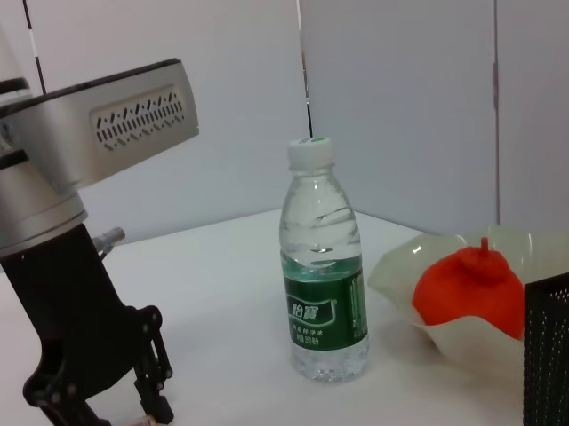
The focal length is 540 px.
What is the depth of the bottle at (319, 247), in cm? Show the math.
Real span: about 18.1 cm
Opposite edges: (311, 139), (331, 381)
Span in the image = sqrt((331 - 311)^2 + (381 - 139)^2) = 243 px
Distance from the camera = focal length * real span / span in the image = 540 * 18.1 / 243 = 40.2 cm
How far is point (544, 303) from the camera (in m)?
0.254
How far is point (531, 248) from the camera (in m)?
0.509
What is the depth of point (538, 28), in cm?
51.1
